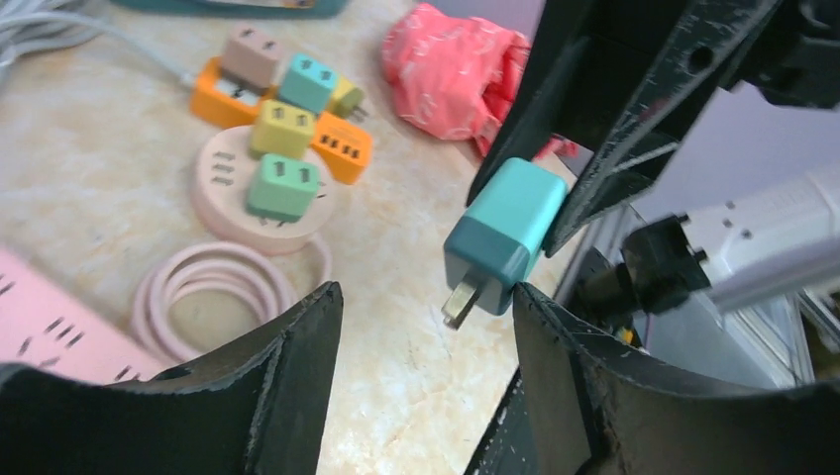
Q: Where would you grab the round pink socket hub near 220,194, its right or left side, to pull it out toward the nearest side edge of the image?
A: Left
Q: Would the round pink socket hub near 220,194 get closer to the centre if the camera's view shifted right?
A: No
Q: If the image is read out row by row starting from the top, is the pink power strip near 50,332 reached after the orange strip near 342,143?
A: Yes
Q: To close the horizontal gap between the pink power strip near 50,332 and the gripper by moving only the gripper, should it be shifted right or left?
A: Left
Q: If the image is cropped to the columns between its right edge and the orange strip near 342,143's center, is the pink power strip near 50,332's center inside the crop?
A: No
